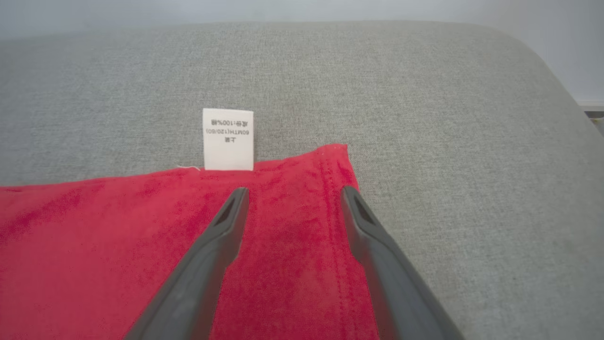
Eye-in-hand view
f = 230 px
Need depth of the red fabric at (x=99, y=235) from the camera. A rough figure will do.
5 in
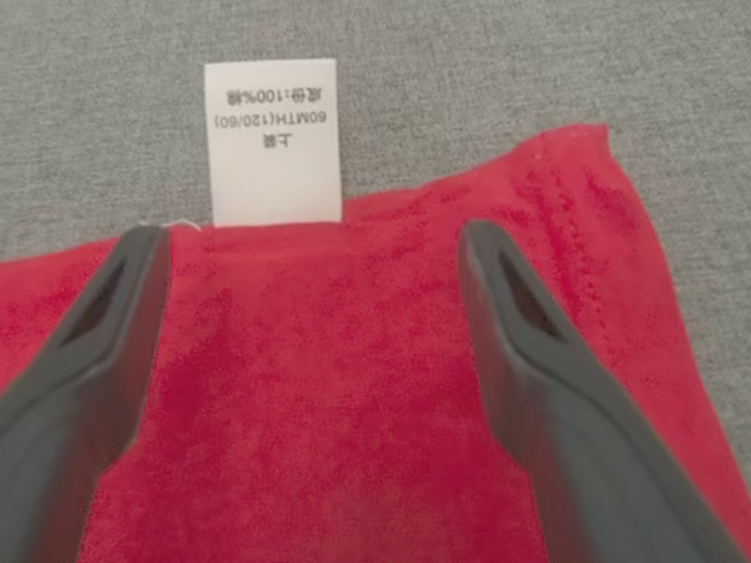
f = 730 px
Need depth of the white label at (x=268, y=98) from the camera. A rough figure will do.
5 in
